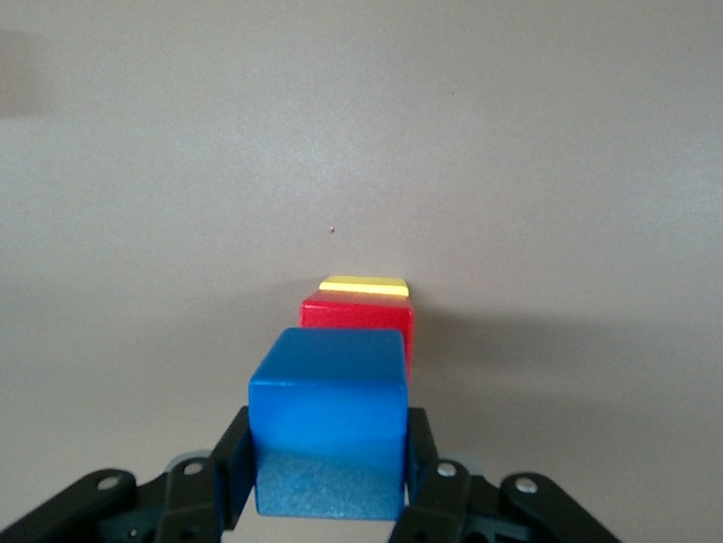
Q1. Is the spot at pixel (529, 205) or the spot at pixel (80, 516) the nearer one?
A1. spot at pixel (80, 516)

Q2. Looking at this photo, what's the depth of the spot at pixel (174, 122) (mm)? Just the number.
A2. 281

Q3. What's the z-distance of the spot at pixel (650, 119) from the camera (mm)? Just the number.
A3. 267

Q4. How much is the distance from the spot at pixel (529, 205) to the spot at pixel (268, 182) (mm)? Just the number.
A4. 167

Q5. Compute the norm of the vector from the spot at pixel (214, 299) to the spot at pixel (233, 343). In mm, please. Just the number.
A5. 32

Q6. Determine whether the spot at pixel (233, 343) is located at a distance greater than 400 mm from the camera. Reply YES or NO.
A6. NO

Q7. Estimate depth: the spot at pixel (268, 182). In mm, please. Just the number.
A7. 282

